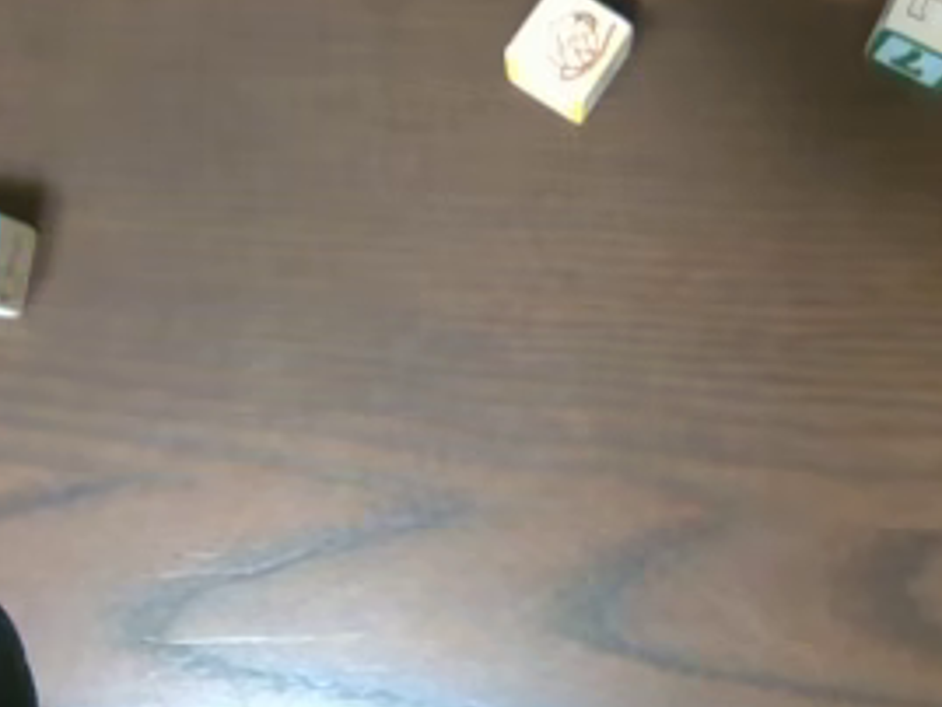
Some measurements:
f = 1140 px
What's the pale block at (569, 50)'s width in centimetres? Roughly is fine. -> 3
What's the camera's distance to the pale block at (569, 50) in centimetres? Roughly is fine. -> 36
